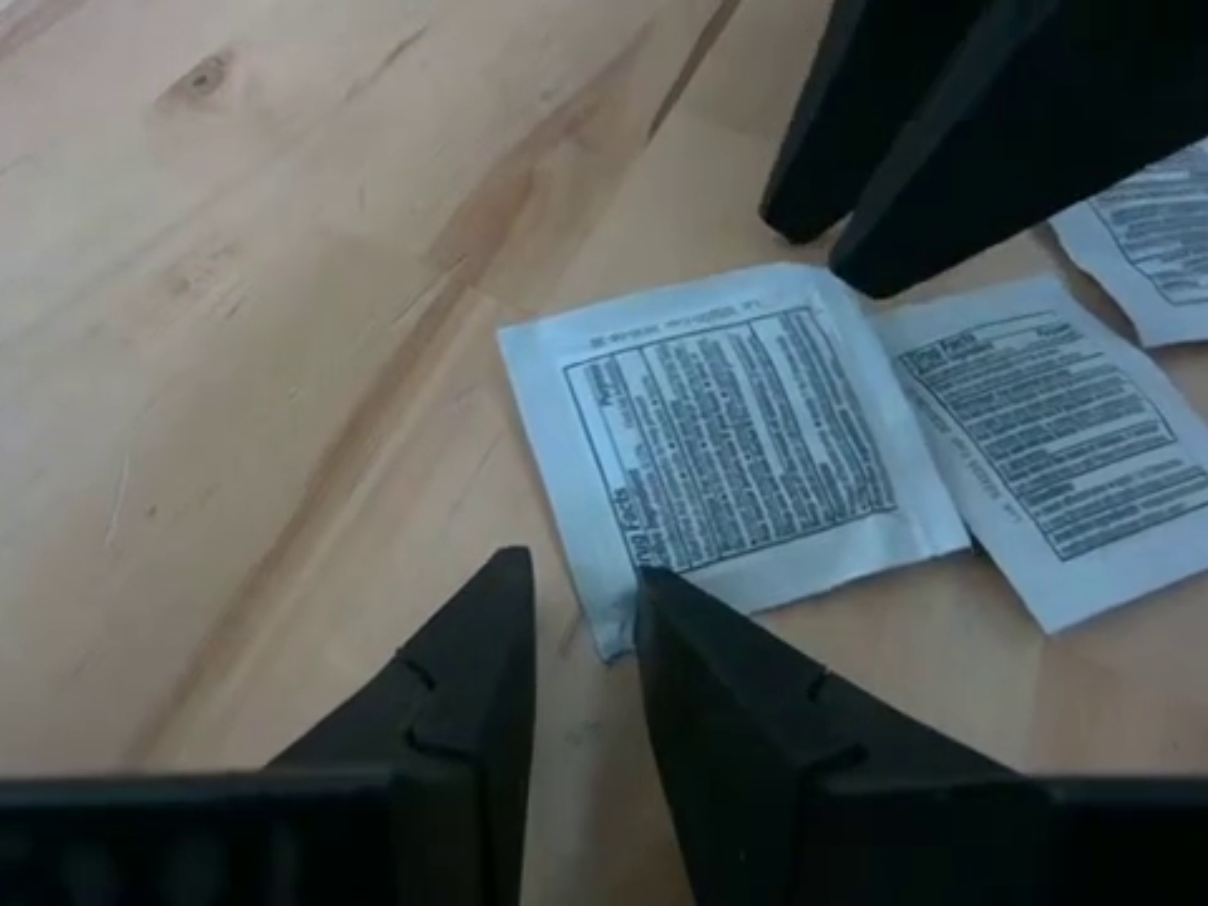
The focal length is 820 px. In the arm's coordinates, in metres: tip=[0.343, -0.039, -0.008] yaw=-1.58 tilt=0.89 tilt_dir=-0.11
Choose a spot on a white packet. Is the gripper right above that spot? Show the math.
White packet: at (736, 449)
Spot straight below the gripper: (591, 601)
Error right in the image ~ 0.022 m
Error up in the image ~ 0.022 m
Image right, in the arm's axes = (cos(yaw), sin(yaw)) = (cos(-1.58), sin(-1.58)) = (-0.009, -1.000)
Image up, in the arm's axes = (-sin(yaw), cos(yaw)) = (1.000, -0.009)
Move = error right * image right + error up * image up = 0.022 * (-0.009, -1.000) + 0.022 * (1.000, -0.009) = (0.022, -0.022) m
Target = tip + move = (0.343, -0.039) + (0.022, -0.022) = (0.365, -0.061) m
Length of the move = sqrt(0.022**2 + (-0.022)**2) = 0.031 m
Lined up (within 0.02 m)? 0.031 >= 0.02, so no
